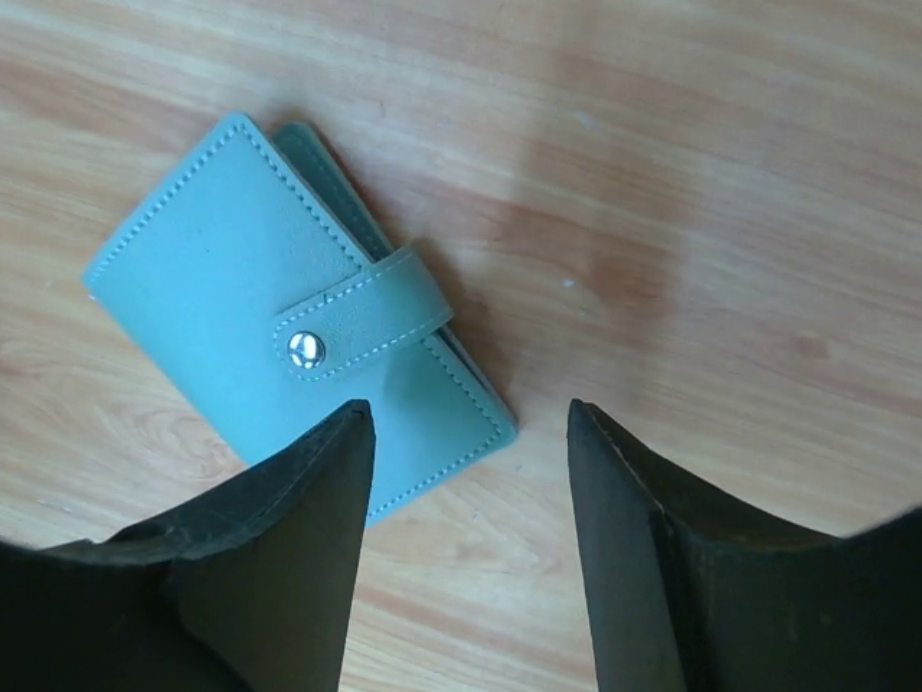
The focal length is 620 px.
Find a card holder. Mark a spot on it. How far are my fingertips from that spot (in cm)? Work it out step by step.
Where the fingertips would meet: pixel (444, 417), depth ≈ 14.9 cm
Card holder: pixel (285, 316), depth ≈ 15.4 cm
Ahead = object depth − fingertip depth = 15.4 − 14.9 = 0.5 cm
Right of the fingertips ≈ -4.0 cm
Down from the fingertips ≈ -2.5 cm
Straight-line distance = √(ahead² + right² + down²) = √(0.5² + (-4.0)² + (-2.5)²) = 4.7 cm
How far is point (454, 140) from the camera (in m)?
0.150
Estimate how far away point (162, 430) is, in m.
0.201
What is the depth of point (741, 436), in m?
0.170
